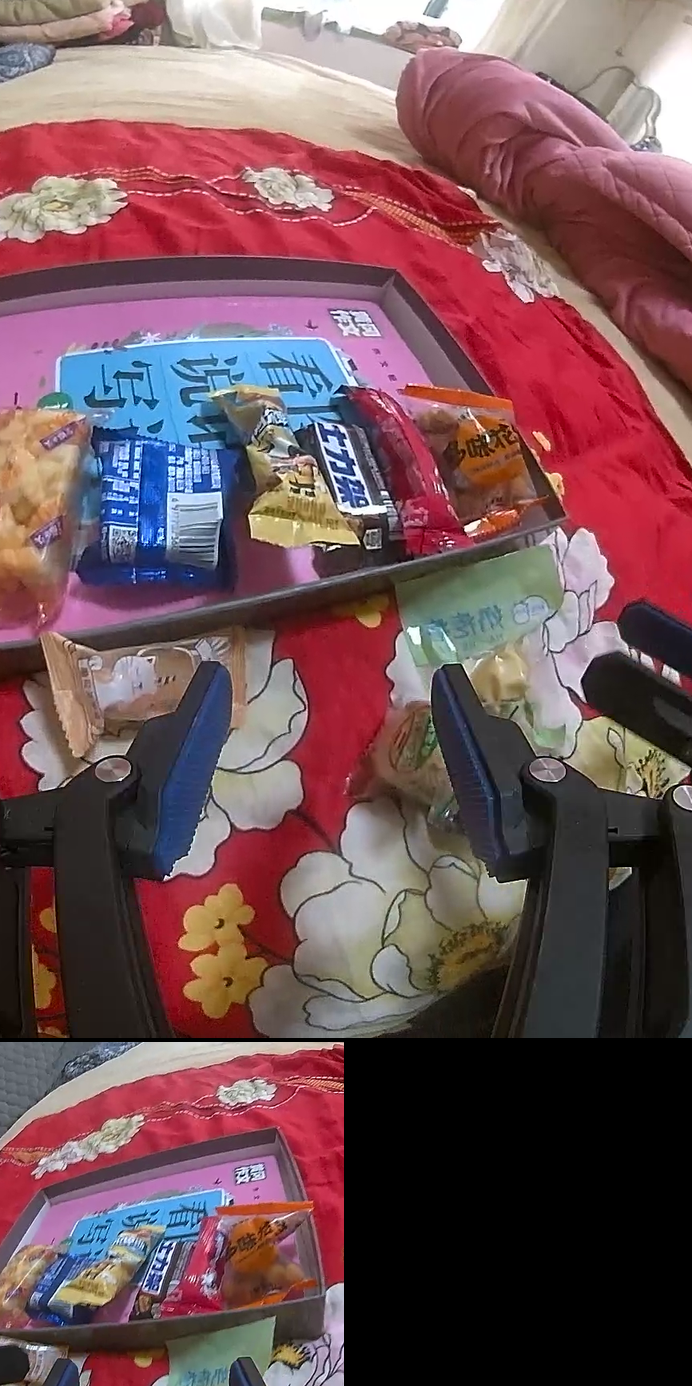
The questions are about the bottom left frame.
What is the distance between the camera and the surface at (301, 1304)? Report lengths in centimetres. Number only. 17.1
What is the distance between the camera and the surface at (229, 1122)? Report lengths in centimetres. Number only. 43.7
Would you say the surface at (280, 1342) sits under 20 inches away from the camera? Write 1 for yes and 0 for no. 1
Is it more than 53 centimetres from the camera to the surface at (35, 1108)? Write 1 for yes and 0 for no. 1
